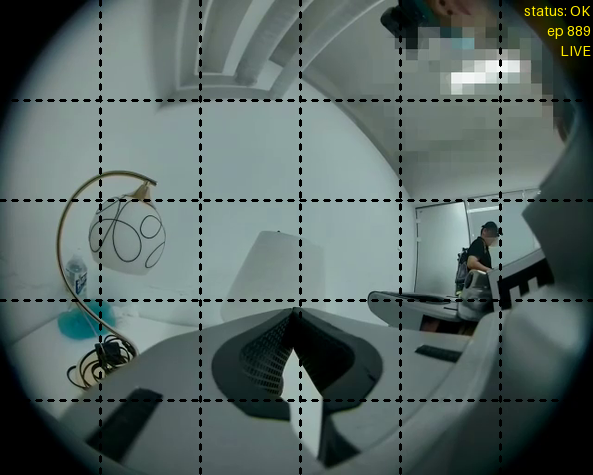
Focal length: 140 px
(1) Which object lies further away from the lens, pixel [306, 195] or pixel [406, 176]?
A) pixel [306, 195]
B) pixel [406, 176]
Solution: B
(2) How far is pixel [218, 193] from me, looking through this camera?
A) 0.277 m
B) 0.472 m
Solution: B
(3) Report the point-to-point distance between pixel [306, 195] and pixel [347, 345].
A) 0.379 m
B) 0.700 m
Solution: B
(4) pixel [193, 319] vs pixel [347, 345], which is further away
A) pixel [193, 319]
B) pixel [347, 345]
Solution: A
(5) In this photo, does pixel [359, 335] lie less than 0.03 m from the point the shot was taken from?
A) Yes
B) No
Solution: B
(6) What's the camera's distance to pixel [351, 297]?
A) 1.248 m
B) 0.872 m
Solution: B
